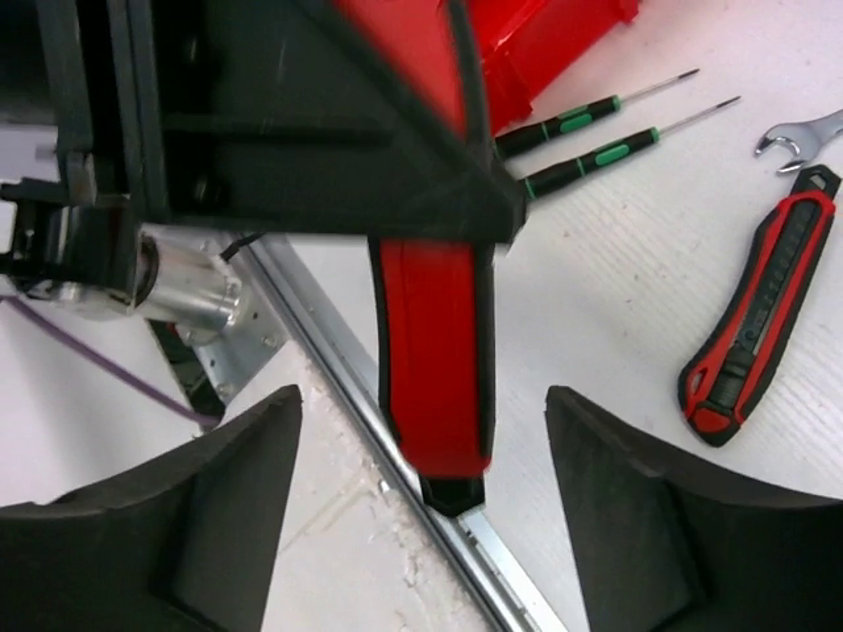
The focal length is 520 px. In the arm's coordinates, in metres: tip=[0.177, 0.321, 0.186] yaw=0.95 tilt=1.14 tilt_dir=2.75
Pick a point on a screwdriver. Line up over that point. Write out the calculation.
Screwdriver: at (524, 138)
Spot straight below the gripper: (563, 425)
Gap right in the picture: about -0.009 m
Gap up in the picture: about 0.193 m
Picture right, in the arm's axes = (cos(yaw), sin(yaw)) = (cos(0.95), sin(0.95)) = (0.582, 0.813)
Picture up, in the arm's axes = (-sin(yaw), cos(yaw)) = (-0.813, 0.582)
Move = gap right * picture right + gap up * picture up = -0.009 * (0.582, 0.813) + 0.193 * (-0.813, 0.582) = (-0.162, 0.105) m
Target = tip + move = (0.177, 0.321) + (-0.162, 0.105) = (0.015, 0.426) m
Length of the move = sqrt((-0.162)^2 + 0.105^2) = 0.193 m
Lined up to begin with (within 0.02 m)? 0.193 >= 0.02, so no
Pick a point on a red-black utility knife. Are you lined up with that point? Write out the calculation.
Red-black utility knife: at (725, 382)
Spot straight below the gripper: (563, 425)
Gap right in the picture: about 0.091 m
Gap up in the picture: about 0.019 m
Picture right, in the arm's axes = (cos(yaw), sin(yaw)) = (cos(0.95), sin(0.95)) = (0.582, 0.813)
Picture up, in the arm's axes = (-sin(yaw), cos(yaw)) = (-0.813, 0.582)
Move = gap right * picture right + gap up * picture up = 0.091 * (0.582, 0.813) + 0.019 * (-0.813, 0.582) = (0.038, 0.085) m
Target = tip + move = (0.177, 0.321) + (0.038, 0.085) = (0.215, 0.406) m
Length of the move = sqrt(0.038^2 + 0.085^2) = 0.093 m
Lined up (within 0.02 m)? 0.093 >= 0.02, so no
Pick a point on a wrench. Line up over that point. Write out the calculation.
Wrench: at (806, 137)
Spot straight below the gripper: (563, 425)
Gap right in the picture: about 0.150 m
Gap up in the picture: about 0.155 m
Picture right, in the arm's axes = (cos(yaw), sin(yaw)) = (cos(0.95), sin(0.95)) = (0.582, 0.813)
Picture up, in the arm's axes = (-sin(yaw), cos(yaw)) = (-0.813, 0.582)
Move = gap right * picture right + gap up * picture up = 0.150 * (0.582, 0.813) + 0.155 * (-0.813, 0.582) = (-0.039, 0.212) m
Target = tip + move = (0.177, 0.321) + (-0.039, 0.212) = (0.138, 0.533) m
Length of the move = sqrt((-0.039)^2 + 0.212^2) = 0.216 m
Lined up to begin with (within 0.02 m)? 0.216 >= 0.02, so no
